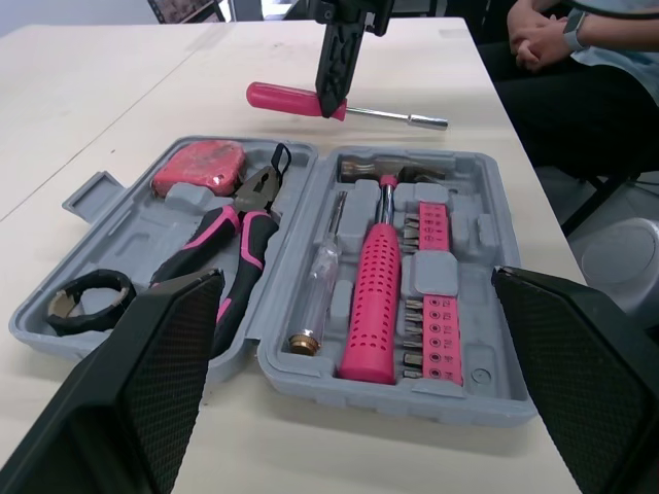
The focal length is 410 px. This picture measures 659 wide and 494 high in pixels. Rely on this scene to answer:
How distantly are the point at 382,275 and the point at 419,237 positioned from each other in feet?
0.126

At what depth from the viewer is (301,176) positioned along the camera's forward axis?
0.290 meters

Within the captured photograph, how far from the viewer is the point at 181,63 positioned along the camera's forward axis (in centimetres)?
55.5

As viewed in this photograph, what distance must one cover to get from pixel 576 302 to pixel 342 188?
222 mm

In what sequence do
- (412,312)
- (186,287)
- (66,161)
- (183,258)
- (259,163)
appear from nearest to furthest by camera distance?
(186,287) → (412,312) → (183,258) → (259,163) → (66,161)

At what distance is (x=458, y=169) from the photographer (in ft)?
0.968

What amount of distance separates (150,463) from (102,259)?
0.681ft

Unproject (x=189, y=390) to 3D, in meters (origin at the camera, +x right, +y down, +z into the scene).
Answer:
(-0.027, 0.028, 0.079)

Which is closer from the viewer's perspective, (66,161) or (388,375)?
(388,375)

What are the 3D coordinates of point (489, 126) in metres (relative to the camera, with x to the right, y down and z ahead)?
(0.148, -0.114, 0.373)

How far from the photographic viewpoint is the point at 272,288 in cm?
20.8

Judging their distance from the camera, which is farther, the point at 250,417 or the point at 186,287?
the point at 250,417

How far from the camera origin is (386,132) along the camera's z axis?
37.0cm

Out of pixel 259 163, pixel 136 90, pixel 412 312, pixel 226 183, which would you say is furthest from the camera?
pixel 136 90

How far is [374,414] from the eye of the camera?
0.583 ft

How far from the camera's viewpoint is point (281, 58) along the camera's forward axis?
1.799ft

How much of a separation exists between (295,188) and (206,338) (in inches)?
7.82

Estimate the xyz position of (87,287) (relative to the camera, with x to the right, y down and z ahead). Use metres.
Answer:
(-0.134, 0.021, 0.222)

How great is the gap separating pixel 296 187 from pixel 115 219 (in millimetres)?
118

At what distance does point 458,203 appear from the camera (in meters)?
0.266

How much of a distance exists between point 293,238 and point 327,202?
0.144 ft

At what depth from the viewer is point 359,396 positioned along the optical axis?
0.164 metres

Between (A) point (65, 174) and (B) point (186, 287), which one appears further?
(A) point (65, 174)
